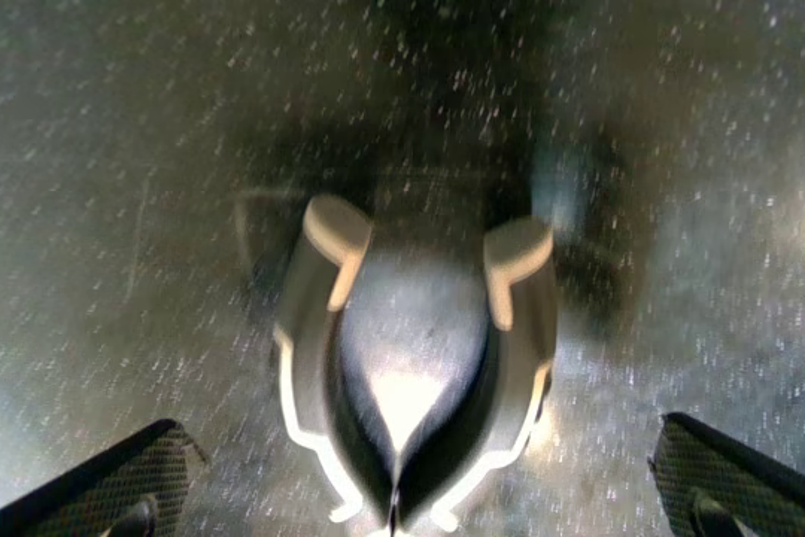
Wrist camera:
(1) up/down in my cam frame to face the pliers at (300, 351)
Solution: up
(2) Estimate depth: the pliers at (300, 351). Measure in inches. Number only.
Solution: 4
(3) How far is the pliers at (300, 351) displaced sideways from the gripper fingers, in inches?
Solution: left: 1
